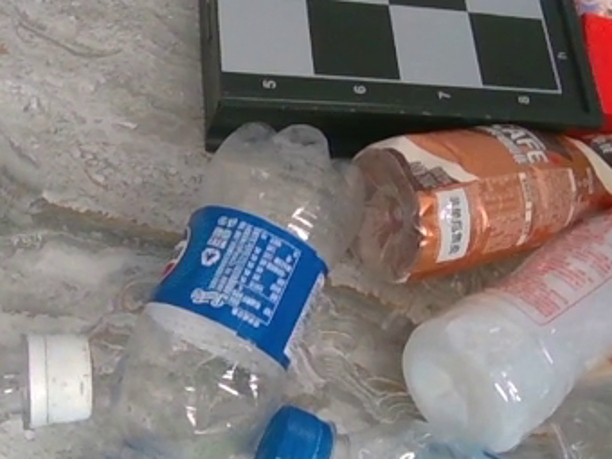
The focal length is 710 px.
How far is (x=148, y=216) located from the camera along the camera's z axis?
0.984 ft

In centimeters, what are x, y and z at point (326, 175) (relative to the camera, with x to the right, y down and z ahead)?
(0.7, -2.0, 26.6)

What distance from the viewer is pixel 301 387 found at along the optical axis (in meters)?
0.295

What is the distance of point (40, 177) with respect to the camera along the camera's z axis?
291mm

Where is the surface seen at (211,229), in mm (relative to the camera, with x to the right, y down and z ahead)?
(-34, 0, 252)

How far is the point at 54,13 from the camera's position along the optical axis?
319 millimetres

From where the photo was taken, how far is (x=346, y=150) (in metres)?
0.330

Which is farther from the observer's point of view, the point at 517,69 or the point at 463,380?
the point at 517,69

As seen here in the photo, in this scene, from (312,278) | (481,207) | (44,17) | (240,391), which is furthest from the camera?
(44,17)

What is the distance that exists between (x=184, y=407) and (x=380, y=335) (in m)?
0.112

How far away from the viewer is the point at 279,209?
0.839ft

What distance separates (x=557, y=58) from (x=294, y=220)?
0.169 meters

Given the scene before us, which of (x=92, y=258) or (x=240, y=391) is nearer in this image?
(x=240, y=391)

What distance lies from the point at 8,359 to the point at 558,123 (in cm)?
25.1

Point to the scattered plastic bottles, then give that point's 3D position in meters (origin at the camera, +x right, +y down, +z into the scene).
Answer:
(238, 317), at (-0.023, 0.030, 0.238)

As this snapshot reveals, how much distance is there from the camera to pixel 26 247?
0.280 meters

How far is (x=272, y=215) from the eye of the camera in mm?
254

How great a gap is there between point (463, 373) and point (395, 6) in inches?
6.63
